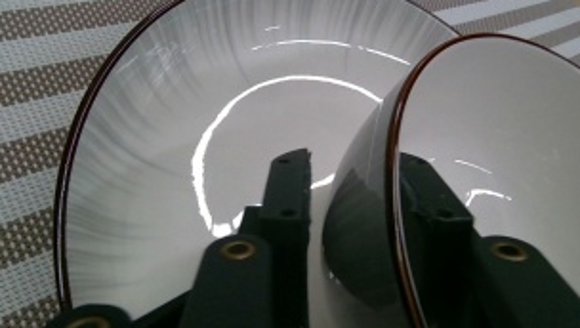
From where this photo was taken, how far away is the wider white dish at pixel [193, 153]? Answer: About 13.2 centimetres
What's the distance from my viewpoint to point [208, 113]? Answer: About 13.9 centimetres
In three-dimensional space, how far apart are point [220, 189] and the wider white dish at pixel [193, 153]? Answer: About 1.4 centimetres
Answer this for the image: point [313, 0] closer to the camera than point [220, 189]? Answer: No
